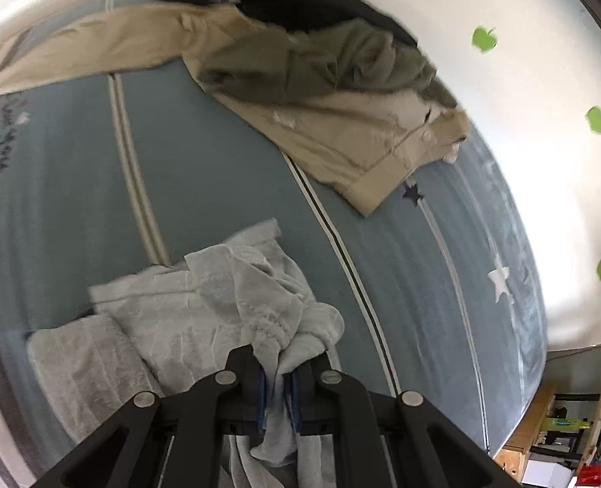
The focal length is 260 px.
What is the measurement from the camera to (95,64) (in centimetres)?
22.7

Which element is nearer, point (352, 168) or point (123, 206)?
point (123, 206)

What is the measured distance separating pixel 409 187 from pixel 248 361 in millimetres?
329

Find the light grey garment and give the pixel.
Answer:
(215, 318)

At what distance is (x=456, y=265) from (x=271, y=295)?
332 mm

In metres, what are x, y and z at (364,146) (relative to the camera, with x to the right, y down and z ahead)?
(0.084, -0.125, 0.323)

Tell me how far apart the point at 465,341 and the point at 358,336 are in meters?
0.197

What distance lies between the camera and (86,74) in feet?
0.724

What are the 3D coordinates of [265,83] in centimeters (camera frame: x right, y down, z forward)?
(-3.7, -19.4, 27.9)

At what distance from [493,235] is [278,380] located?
0.491 m

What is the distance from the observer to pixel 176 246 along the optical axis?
0.219 metres

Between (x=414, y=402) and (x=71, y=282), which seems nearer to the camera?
(x=414, y=402)

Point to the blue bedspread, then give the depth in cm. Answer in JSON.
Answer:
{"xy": [69, 180], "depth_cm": 19.2}

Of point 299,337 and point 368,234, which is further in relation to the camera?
point 368,234

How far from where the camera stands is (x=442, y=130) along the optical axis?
37.4 cm

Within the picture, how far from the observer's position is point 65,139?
198mm

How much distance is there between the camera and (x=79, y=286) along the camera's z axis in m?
0.176

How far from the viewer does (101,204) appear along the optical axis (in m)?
0.202

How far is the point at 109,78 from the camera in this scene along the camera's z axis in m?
0.232
